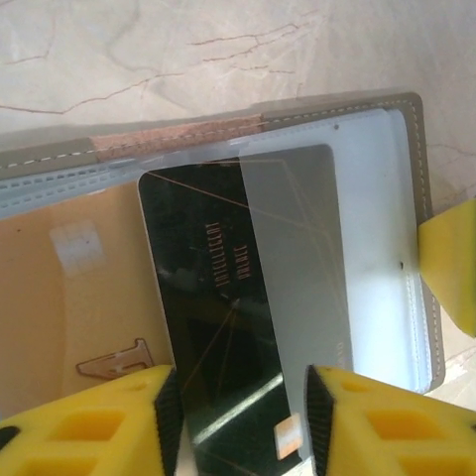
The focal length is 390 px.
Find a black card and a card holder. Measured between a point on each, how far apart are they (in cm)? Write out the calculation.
Black card: pixel (213, 327), depth ≈ 9.5 cm
Card holder: pixel (372, 188), depth ≈ 11.4 cm
Offset in the image plane ≈ 5.8 cm
Depth offset = 11.4 - 9.5 = 1.9 cm
Straight-line distance = √(offset in the image plane² + depth offset²) = √(5.8² + 1.9²) = 6.1 cm
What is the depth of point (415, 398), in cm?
7.1
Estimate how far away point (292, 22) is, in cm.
10.6
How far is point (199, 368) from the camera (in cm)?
9.4
